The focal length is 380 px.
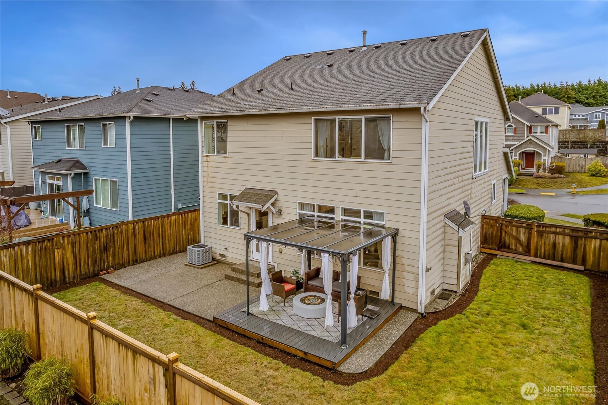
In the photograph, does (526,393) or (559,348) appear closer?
(526,393)

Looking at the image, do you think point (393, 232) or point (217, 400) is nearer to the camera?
point (217, 400)

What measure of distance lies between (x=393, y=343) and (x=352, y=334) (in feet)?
3.06

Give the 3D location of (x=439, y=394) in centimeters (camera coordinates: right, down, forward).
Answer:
(239, 339, 662)

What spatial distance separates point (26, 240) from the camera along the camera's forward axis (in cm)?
1120

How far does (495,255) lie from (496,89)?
21.9 feet

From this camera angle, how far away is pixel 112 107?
61.3 feet

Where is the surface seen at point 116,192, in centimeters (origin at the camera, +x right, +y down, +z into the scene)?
(-899, -49, 1795)

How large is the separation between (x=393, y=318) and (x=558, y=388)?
364cm

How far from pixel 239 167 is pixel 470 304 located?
853 centimetres

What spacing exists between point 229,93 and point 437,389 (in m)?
12.4

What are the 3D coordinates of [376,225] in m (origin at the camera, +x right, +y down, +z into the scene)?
(2.01, 0.64, 10.34)

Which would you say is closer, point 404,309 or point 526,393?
point 526,393

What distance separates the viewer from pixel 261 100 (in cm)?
1297

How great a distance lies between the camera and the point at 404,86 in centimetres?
1021

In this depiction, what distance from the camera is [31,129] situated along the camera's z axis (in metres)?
22.7

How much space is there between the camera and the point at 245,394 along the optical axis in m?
6.66

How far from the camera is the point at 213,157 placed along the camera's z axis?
14.0 m

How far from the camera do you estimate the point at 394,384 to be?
696 centimetres

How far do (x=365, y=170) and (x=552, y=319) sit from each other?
6017 mm

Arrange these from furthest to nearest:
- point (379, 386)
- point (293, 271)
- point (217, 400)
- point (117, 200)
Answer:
point (117, 200) → point (293, 271) → point (379, 386) → point (217, 400)

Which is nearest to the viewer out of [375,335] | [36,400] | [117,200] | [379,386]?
[36,400]

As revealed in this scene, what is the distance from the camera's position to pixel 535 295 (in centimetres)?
1075
